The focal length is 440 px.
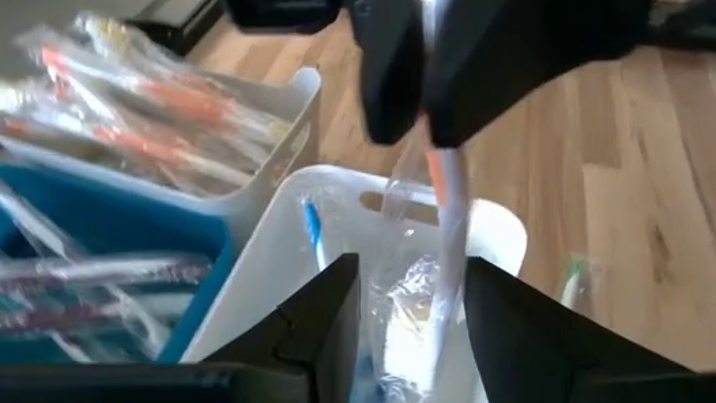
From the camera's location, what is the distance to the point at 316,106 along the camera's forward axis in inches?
12.65

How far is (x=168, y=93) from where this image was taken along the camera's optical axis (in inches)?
12.68

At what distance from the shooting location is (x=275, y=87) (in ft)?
1.135

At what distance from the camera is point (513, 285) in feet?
0.276

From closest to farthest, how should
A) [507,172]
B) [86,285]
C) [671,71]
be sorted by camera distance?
[86,285] → [507,172] → [671,71]

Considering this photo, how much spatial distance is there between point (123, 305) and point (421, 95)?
0.828 feet

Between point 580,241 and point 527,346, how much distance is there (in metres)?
0.285

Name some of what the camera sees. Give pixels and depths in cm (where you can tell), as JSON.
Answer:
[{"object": "dark mass", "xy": [507, 40], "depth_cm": 7.1}, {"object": "wrapped toothbrush", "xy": [441, 252]}, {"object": "blue bin", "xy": [97, 230], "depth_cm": 29.5}, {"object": "white bin", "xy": [507, 230], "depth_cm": 23.7}]

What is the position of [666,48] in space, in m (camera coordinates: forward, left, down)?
(0.471, -0.340, -0.169)

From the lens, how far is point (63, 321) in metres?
0.248

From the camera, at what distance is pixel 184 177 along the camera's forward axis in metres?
0.301

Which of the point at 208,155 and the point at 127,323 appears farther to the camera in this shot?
the point at 208,155

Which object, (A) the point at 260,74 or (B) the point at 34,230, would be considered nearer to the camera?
(B) the point at 34,230

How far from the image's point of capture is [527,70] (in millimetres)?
79

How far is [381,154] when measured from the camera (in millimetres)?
383

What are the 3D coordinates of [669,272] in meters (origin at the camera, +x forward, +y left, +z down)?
(0.299, -0.219, 0.050)

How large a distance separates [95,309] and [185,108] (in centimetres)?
15.0

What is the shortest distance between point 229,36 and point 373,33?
491 millimetres
